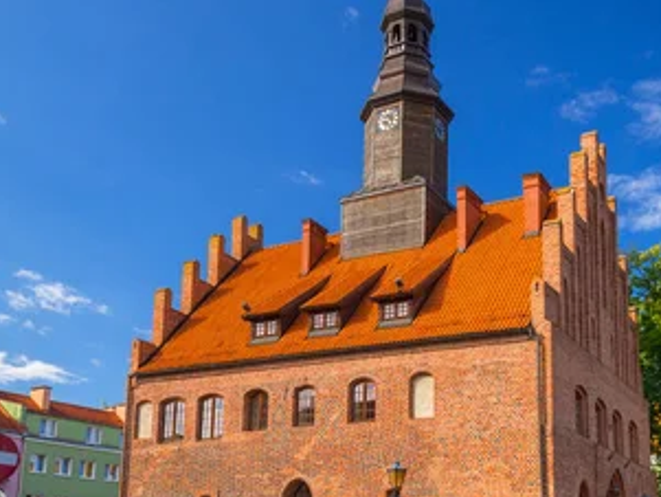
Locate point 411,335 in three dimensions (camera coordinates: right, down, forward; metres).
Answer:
(2.48, 2.65, 29.76)

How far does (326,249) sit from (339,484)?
11036mm

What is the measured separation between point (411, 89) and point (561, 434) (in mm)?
14425

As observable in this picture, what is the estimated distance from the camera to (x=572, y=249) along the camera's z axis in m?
30.1

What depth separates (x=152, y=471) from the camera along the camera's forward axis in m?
34.7

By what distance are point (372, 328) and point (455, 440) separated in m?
4.96

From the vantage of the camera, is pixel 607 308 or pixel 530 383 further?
pixel 607 308

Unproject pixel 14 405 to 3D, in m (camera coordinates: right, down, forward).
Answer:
(-19.75, 9.86, 62.12)

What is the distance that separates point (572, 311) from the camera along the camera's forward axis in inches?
1162

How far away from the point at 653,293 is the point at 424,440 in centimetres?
1543

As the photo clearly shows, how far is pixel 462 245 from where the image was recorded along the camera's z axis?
32776 mm

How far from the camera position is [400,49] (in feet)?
123

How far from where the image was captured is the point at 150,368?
1420 inches

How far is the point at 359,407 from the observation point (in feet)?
101

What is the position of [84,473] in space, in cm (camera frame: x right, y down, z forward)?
(-1632, 1498, 6552)

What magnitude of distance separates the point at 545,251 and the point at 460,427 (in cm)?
578

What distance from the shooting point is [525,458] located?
87.5 feet

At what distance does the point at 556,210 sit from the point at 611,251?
3713 millimetres

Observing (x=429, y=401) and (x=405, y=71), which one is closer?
(x=429, y=401)

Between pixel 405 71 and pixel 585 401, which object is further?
pixel 405 71

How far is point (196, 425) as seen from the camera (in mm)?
34190
